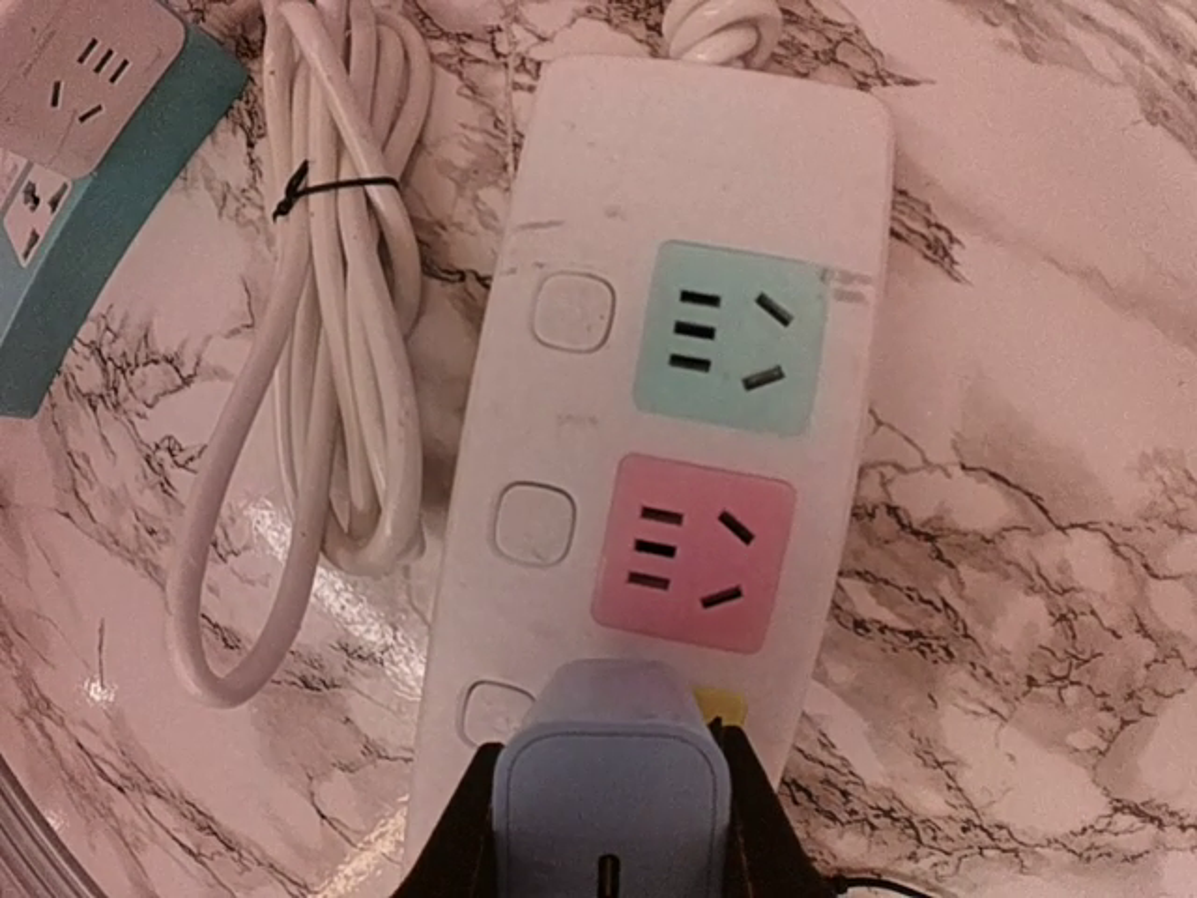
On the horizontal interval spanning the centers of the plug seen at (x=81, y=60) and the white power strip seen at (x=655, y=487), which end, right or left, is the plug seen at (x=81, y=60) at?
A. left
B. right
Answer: A.
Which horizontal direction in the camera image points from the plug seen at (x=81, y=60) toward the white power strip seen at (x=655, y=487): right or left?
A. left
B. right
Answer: B.
